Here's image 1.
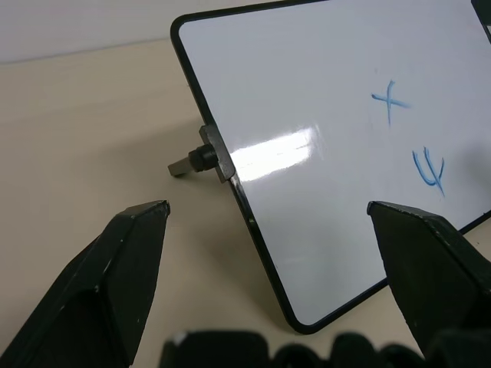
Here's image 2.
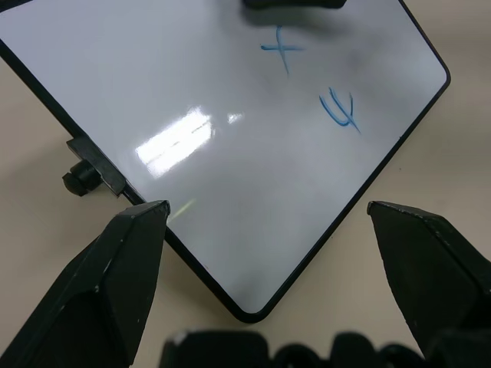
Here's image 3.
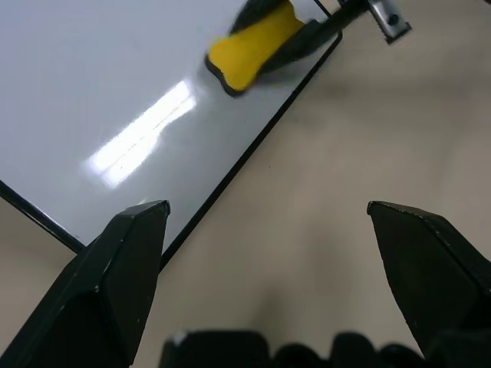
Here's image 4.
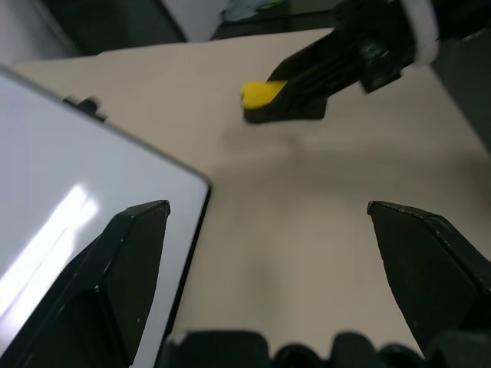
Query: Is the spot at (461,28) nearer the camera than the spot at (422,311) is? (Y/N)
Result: N
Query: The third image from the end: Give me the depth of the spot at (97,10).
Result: It's about 15.2 cm away.
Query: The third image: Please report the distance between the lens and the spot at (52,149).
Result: 14.1 cm.
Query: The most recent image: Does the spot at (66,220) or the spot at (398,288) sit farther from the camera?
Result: The more distant is the spot at (66,220).
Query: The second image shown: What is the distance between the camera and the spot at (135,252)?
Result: Looks like 7.4 cm.
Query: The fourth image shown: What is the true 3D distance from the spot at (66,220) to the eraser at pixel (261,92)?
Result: About 15.6 cm, straight-line.
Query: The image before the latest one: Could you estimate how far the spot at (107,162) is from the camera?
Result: Depth: 15.1 cm.
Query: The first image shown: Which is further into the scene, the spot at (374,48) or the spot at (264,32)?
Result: The more distant is the spot at (374,48).
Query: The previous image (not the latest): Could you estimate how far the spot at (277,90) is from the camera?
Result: I'd estimate 21.4 cm.
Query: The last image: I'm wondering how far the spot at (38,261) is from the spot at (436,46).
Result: Roughly 26.6 cm.
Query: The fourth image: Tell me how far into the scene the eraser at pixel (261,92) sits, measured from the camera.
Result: 22.8 cm from the camera.
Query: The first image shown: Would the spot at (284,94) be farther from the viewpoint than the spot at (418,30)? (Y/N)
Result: N
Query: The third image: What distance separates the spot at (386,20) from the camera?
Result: About 16.3 cm.
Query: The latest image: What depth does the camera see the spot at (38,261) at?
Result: 16.2 cm.
